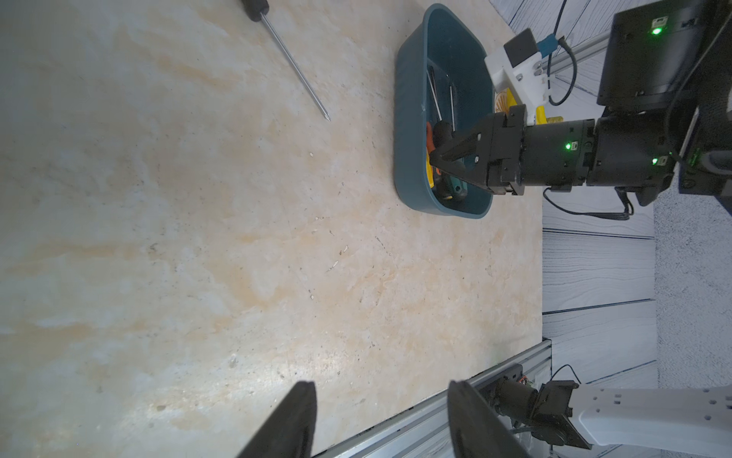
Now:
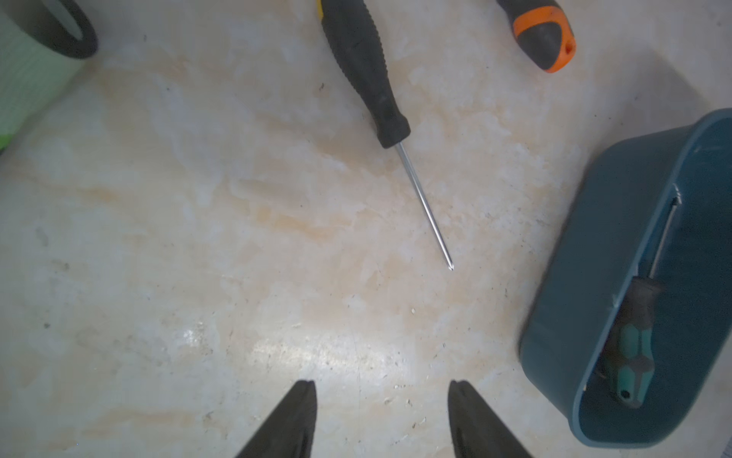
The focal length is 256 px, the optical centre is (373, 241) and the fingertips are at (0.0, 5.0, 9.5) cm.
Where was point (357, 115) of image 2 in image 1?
out of view
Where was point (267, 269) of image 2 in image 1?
[179, 110]
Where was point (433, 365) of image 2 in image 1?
[339, 200]
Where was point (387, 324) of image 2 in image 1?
[295, 164]
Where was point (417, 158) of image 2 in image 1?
[280, 36]
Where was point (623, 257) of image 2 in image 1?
[419, 97]
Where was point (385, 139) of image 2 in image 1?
[251, 14]
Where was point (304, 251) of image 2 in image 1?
[209, 96]
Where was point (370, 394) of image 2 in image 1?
[297, 225]
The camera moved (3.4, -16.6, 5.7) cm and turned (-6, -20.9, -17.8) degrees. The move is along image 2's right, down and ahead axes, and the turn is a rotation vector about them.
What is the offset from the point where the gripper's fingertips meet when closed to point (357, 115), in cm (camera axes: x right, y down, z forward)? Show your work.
In image 1: out of view, so can't triangulate
Depth by eye ≈ 16.3 cm
Right of the camera ≈ -1.0 cm
Down from the camera ≈ -7.5 cm
From the fingertips = (right, down, depth) - fingertips = (-1.0, -7.5, 16.3) - (0.0, 5.0, 9.5) = (-1.0, -12.5, 6.8) cm
Would the fingertips close on that exact spot? no
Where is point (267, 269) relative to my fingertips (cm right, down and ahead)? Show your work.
In image 1: (179, 110)
Lens distortion: small
With the camera's turn undone = (179, 110) rotated by (6, 20.9, 17.8) degrees = (335, 62)
Shift in y = 62 - 269 = -207 px
Pixels from centre = 62 - 241 = -179 px
Depth = (focal length · move down - pixels from centre · move ahead) / shift = (256 · (-16.6) - (-179) · 5.7) / (-207) = (-4249.6 - (-1020.3)) / (-207) = -3229.3 / (-207) = 15.6 cm
Right of the camera = (x - centre x) · depth / focal length = (267 - 373) · 15.6 / 256 = -6.5 cm
Down from the camera = (y - centre y) · depth / focal length = (269 - 241) · 15.6 / 256 = 1.7 cm
From the fingertips = (right, down, depth) - fingertips = (-6.5, 1.7, 15.6) - (0.0, 5.0, 9.5) = (-6.5, -3.3, 6.1) cm
Would the fingertips close on that exact spot? no
